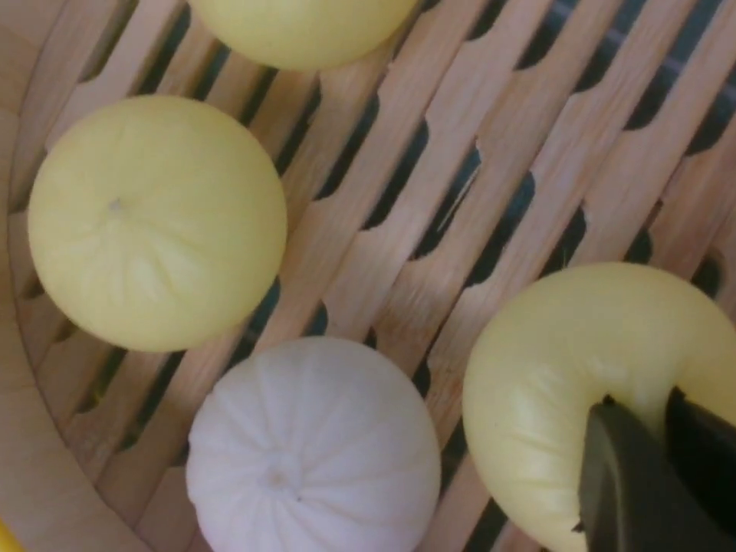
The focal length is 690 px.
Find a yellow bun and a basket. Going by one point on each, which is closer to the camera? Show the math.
Yellow bun: pixel (609, 330), depth ≈ 11.9 cm
Basket: pixel (504, 154), depth ≈ 16.6 cm
Comparison: 11.9 < 16.6
Answer: yellow bun
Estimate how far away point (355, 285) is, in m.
0.17
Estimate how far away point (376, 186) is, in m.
0.17
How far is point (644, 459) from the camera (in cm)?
8.9
